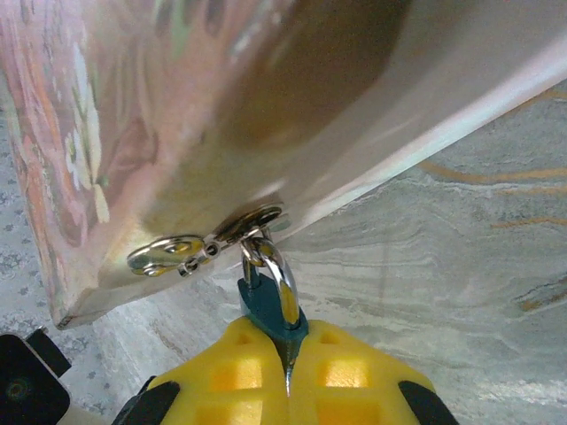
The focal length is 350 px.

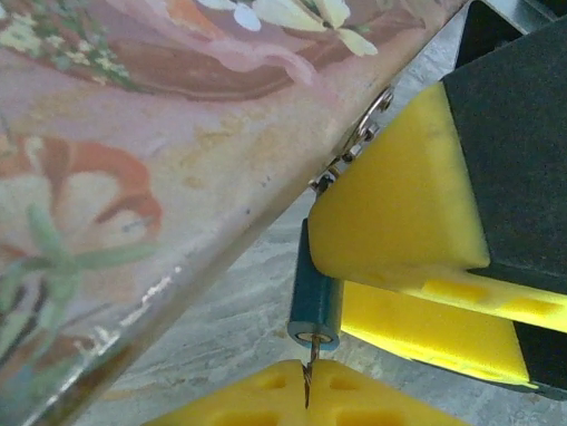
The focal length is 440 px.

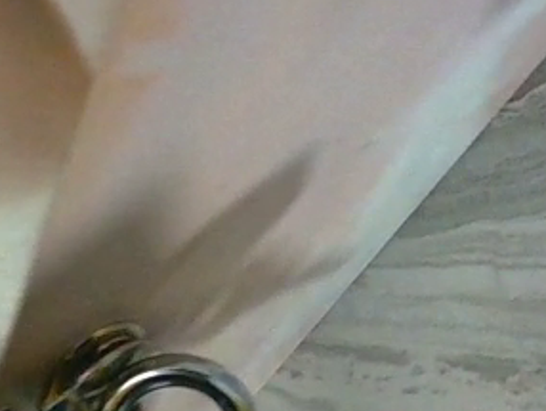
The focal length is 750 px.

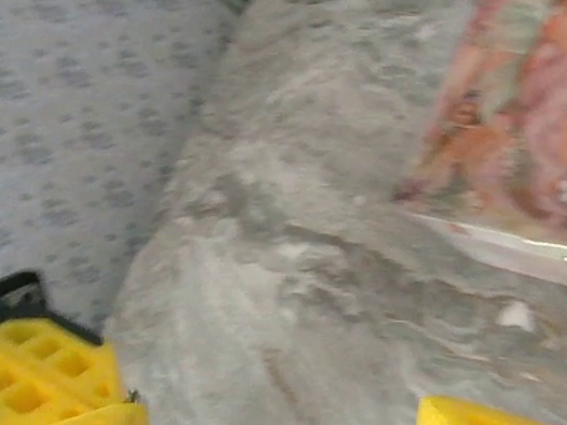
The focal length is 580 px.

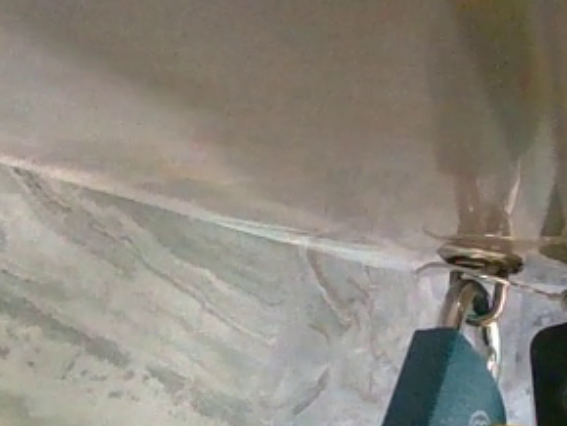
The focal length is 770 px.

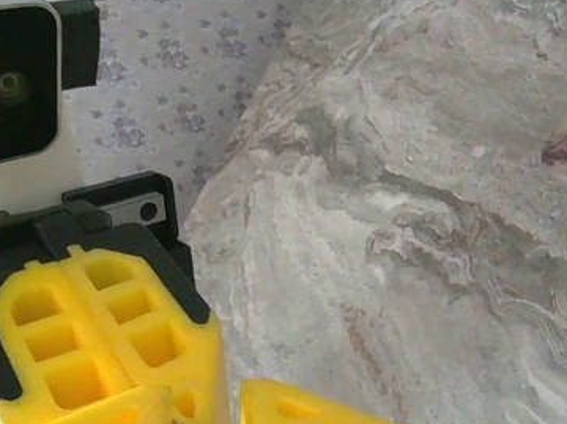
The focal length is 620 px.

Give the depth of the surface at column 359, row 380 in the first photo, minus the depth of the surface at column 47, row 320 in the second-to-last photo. -4.4cm
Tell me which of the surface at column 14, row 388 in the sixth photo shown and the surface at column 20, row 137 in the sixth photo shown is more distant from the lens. the surface at column 20, row 137 in the sixth photo shown
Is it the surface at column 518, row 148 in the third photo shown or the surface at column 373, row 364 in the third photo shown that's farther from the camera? the surface at column 373, row 364 in the third photo shown
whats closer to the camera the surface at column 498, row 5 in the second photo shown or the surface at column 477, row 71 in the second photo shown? the surface at column 477, row 71 in the second photo shown
